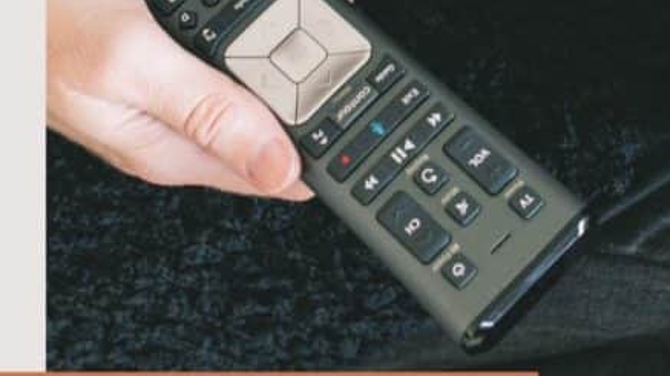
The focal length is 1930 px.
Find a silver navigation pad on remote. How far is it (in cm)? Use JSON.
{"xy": [298, 54], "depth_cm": 62.1}
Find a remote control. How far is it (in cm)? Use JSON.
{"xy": [330, 91], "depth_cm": 61.6}
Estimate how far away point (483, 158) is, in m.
0.605
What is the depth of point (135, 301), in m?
0.607
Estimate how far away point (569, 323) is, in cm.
62.8
